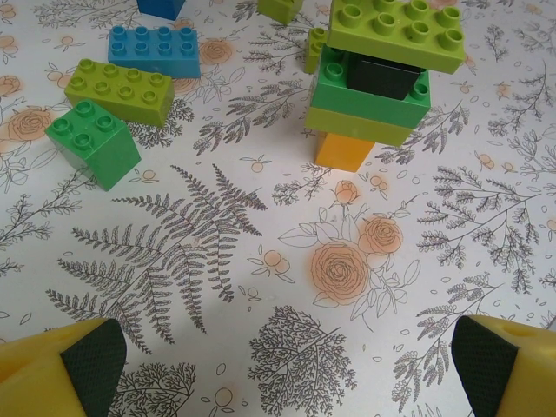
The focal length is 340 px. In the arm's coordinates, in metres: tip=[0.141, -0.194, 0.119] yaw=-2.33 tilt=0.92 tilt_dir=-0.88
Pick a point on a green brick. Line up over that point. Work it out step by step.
Green brick: at (93, 142)
Going straight down, the gripper lands at: (257, 354)
Error right in the image ≈ -0.098 m
Error up in the image ≈ 0.106 m
Image right, in the arm's axes = (cos(yaw), sin(yaw)) = (cos(-2.33), sin(-2.33)) = (-0.688, -0.725)
Image up, in the arm's axes = (-sin(yaw), cos(yaw)) = (0.725, -0.688)
Move = error right * image right + error up * image up = -0.098 * (-0.688, -0.725) + 0.106 * (0.725, -0.688) = (0.144, -0.002) m
New position = tip + move = (0.141, -0.194) + (0.144, -0.002) = (0.285, -0.196) m
Length of the move = sqrt(0.144^2 + (-0.002)^2) = 0.144 m
Already lined up (within 0.02 m)? 0.144 >= 0.02, so no
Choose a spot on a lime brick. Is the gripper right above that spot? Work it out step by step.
Lime brick: at (122, 90)
Going straight down, the gripper lands at: (257, 354)
Error right in the image ≈ -0.097 m
Error up in the image ≈ 0.162 m
Image right, in the arm's axes = (cos(yaw), sin(yaw)) = (cos(-2.33), sin(-2.33)) = (-0.688, -0.725)
Image up, in the arm's axes = (-sin(yaw), cos(yaw)) = (0.725, -0.688)
Move = error right * image right + error up * image up = -0.097 * (-0.688, -0.725) + 0.162 * (0.725, -0.688) = (0.184, -0.041) m
New position = tip + move = (0.141, -0.194) + (0.184, -0.041) = (0.325, -0.235) m
Length of the move = sqrt(0.184^2 + (-0.041)^2) = 0.189 m
Lined up (within 0.02 m)? 0.189 >= 0.02, so no
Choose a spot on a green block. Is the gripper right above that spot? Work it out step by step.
Green block: at (369, 95)
Going straight down, the gripper lands at: (257, 354)
Error right in the image ≈ 0.051 m
Error up in the image ≈ 0.123 m
Image right, in the arm's axes = (cos(yaw), sin(yaw)) = (cos(-2.33), sin(-2.33)) = (-0.688, -0.725)
Image up, in the arm's axes = (-sin(yaw), cos(yaw)) = (0.725, -0.688)
Move = error right * image right + error up * image up = 0.051 * (-0.688, -0.725) + 0.123 * (0.725, -0.688) = (0.054, -0.122) m
New position = tip + move = (0.141, -0.194) + (0.054, -0.122) = (0.195, -0.316) m
Length of the move = sqrt(0.054^2 + (-0.122)^2) = 0.133 m
Lined up (within 0.02 m)? 0.133 >= 0.02, so no
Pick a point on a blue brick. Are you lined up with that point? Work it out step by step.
Blue brick: at (155, 50)
Going straight down, the gripper lands at: (257, 354)
Error right in the image ≈ -0.082 m
Error up in the image ≈ 0.203 m
Image right, in the arm's axes = (cos(yaw), sin(yaw)) = (cos(-2.33), sin(-2.33)) = (-0.688, -0.725)
Image up, in the arm's axes = (-sin(yaw), cos(yaw)) = (0.725, -0.688)
Move = error right * image right + error up * image up = -0.082 * (-0.688, -0.725) + 0.203 * (0.725, -0.688) = (0.204, -0.080) m
New position = tip + move = (0.141, -0.194) + (0.204, -0.080) = (0.345, -0.274) m
Length of the move = sqrt(0.204^2 + (-0.080)^2) = 0.219 m
Lined up (within 0.02 m)? 0.219 >= 0.02, so no
